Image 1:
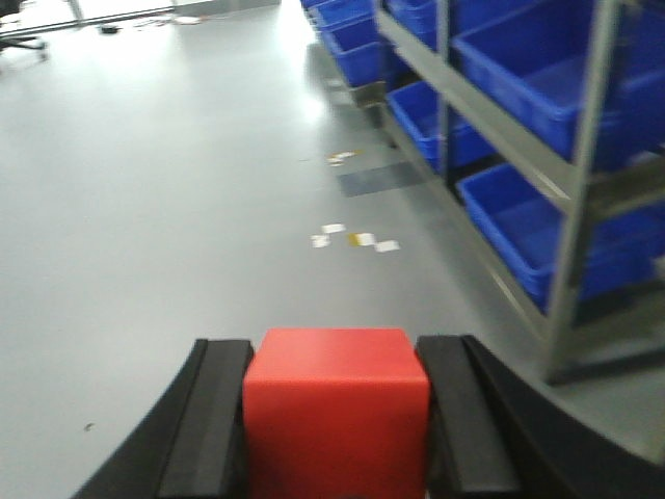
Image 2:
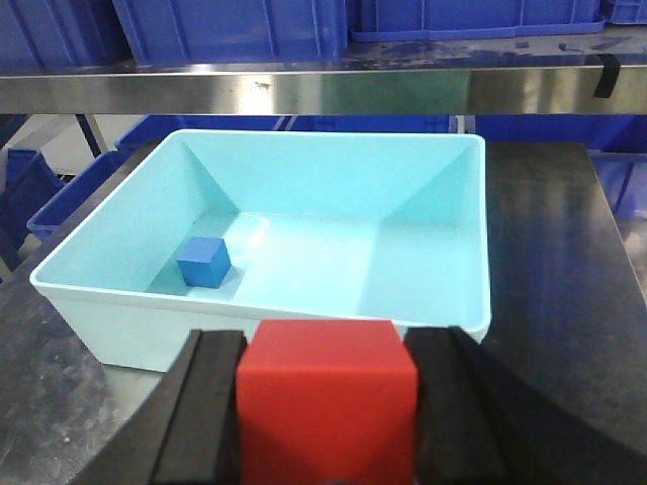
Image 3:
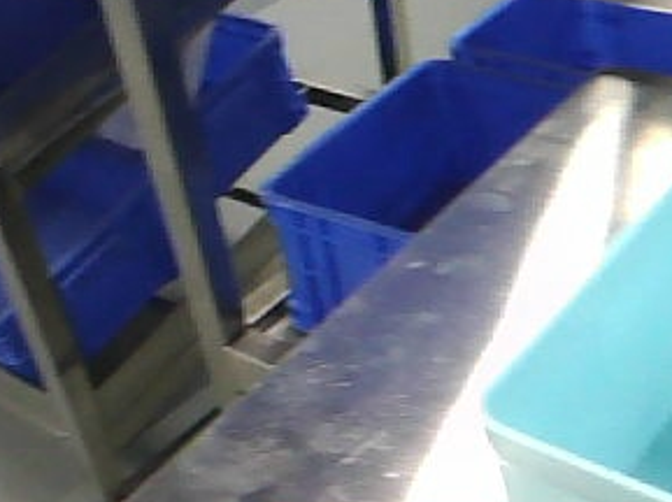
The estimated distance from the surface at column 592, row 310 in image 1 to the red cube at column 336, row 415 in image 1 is 5 ft.
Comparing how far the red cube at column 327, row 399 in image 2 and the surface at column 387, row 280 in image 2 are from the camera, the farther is the surface at column 387, row 280 in image 2.
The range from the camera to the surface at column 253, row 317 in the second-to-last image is 1 ft.
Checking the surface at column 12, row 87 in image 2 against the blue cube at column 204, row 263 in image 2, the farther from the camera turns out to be the surface at column 12, row 87 in image 2.
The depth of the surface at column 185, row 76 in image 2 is 2 ft.
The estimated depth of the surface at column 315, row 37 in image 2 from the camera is 2 ft.
